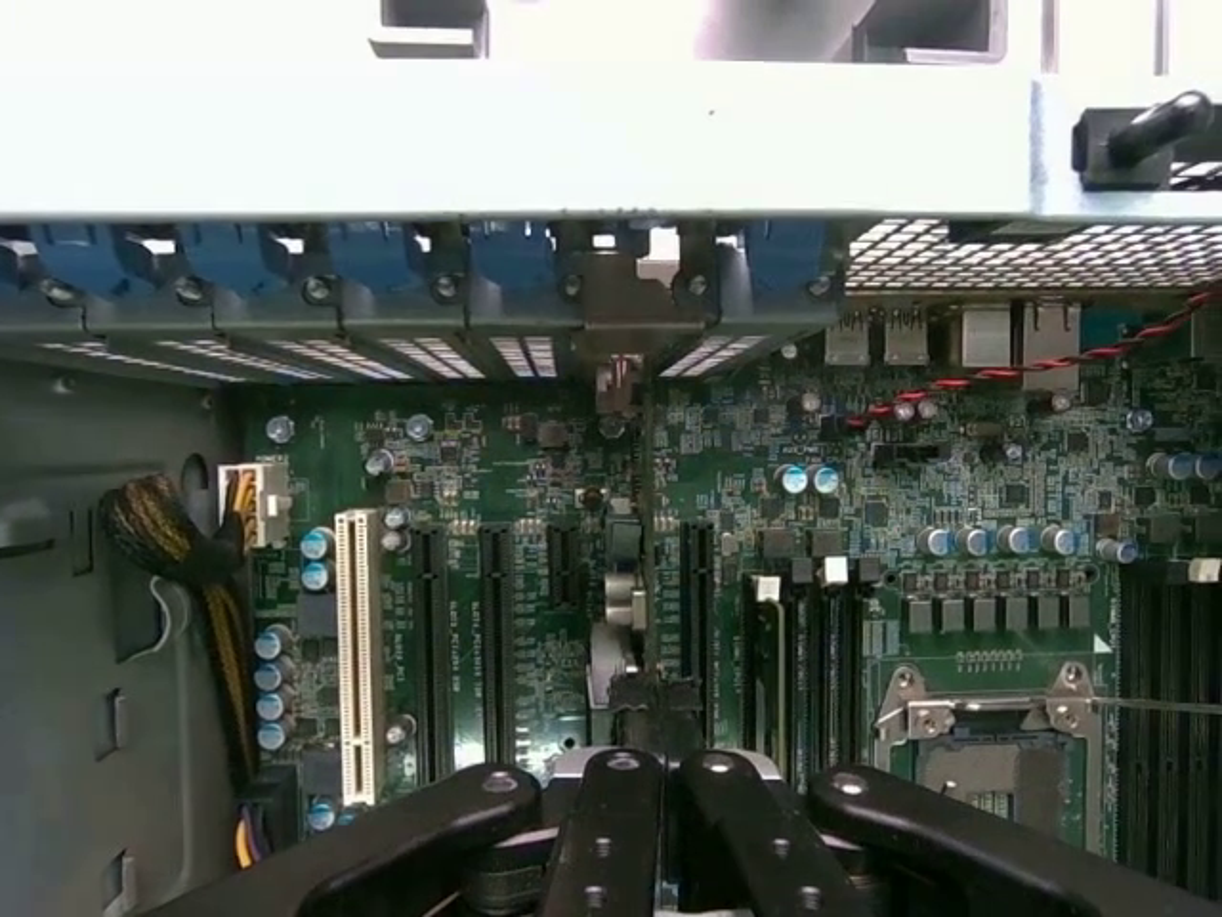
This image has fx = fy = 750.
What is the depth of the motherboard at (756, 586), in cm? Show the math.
Physical span: about 27.6 cm
Edges: (251, 571), (1125, 598)
Span in the image = sqrt((1125 - 251)^2 + (598 - 571)^2) = 874 px
Depth = focal length * physical span / span in the image = 750 * 27.6 / 874 = 23.7 cm
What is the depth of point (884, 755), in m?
0.237
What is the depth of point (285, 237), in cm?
11.3
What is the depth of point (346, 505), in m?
0.227
